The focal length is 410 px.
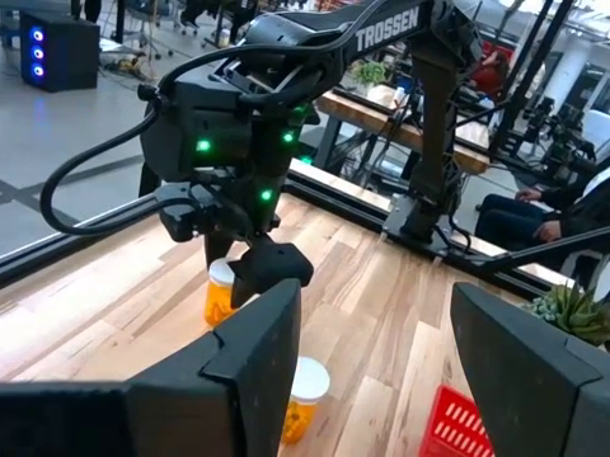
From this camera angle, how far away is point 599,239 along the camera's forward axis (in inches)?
24.68

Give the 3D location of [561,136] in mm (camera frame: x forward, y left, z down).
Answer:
(2076, -1373, -496)

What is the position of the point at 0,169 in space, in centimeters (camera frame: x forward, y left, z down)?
(224.3, 154.4, -30.1)

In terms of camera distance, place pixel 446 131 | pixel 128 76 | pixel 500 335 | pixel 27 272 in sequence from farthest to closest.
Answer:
pixel 128 76 > pixel 446 131 > pixel 27 272 > pixel 500 335

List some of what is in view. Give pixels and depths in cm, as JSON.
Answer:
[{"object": "table", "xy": [374, 305], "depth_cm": 57.2}]

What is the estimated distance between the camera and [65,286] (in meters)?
0.458

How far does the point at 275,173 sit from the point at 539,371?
0.322 meters

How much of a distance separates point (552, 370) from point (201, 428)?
0.054 metres

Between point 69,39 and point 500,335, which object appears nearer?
point 500,335

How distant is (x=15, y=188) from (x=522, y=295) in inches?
91.19

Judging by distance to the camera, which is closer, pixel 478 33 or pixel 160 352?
pixel 160 352

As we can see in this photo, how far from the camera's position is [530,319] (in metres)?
0.077

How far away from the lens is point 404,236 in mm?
736

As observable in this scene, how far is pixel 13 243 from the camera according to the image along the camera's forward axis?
5.939ft

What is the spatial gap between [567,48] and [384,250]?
13.838ft

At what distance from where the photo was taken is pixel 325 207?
79.3 centimetres

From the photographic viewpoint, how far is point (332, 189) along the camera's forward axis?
0.840 meters

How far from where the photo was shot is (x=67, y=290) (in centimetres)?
45.5
